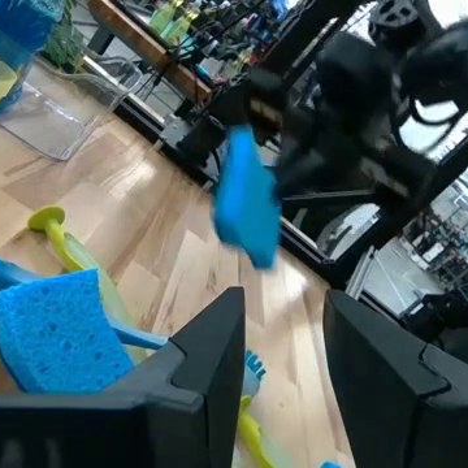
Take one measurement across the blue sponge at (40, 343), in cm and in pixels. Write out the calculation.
True size ~ 6.3 cm
Edge pixels: (2, 357), (108, 321)
Apparent size = sqrt((108 - 2)**2 + (357 - 321)**2) = 112 px
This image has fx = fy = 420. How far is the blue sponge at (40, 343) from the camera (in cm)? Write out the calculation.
Depth = focal length * true size / apparent size = 420 * 6.3 / 112 = 23.6 cm
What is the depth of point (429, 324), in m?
0.866
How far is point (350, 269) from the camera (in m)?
0.853
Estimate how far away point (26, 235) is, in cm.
31.4
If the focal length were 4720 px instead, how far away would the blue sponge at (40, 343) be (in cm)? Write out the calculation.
Depth = focal length * true size / apparent size = 4720 * 6.3 / 112 = 265.5 cm
